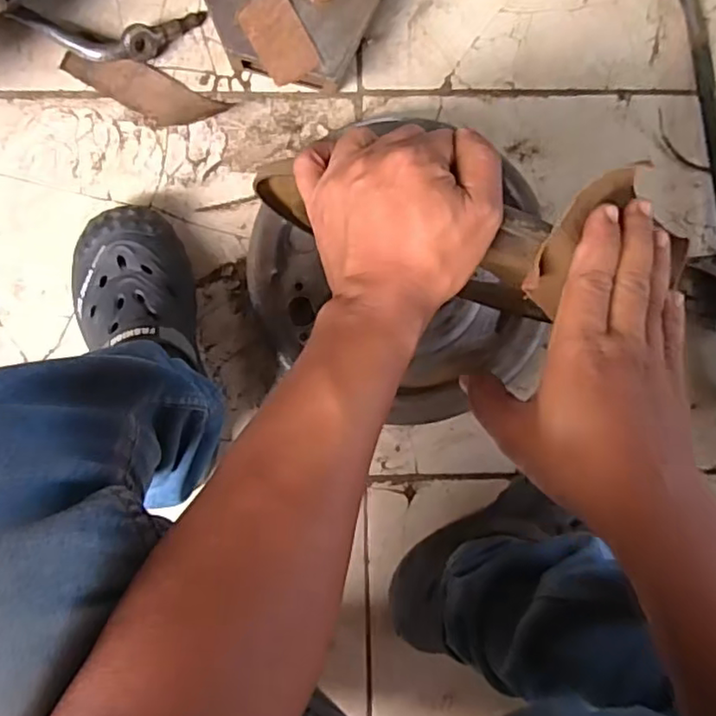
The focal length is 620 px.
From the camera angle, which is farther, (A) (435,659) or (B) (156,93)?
(A) (435,659)

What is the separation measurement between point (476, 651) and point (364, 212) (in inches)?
15.57

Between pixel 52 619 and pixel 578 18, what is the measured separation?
724mm

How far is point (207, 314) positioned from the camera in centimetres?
62.6

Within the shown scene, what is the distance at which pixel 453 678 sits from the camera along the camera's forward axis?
674 millimetres

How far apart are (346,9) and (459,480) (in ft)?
1.565

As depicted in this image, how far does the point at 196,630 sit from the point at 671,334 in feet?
0.927

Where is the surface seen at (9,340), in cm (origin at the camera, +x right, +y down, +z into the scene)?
(-35.8, -1.9, 59.4)

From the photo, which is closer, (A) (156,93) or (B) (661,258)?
(B) (661,258)

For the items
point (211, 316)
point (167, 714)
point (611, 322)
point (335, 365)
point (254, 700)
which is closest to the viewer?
point (167, 714)

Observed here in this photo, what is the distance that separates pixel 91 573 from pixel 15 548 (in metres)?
0.035

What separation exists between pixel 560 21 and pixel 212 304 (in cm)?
47.5

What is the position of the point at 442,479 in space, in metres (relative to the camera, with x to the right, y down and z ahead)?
(0.081, 0.121, 0.669)

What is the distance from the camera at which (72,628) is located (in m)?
0.213

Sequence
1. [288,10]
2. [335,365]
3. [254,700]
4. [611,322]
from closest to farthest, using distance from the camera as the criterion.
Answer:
[254,700]
[335,365]
[611,322]
[288,10]

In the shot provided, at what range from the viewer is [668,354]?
1.134 feet

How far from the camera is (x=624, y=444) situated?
0.996 feet

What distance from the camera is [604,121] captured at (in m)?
0.680

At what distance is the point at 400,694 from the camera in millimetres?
668

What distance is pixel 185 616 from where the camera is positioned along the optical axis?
21.2cm

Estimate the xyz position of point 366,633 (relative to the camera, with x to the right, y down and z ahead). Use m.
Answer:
(0.002, 0.274, 0.658)

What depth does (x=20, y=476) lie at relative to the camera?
8.78 inches

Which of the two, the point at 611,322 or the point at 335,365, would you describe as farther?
the point at 611,322
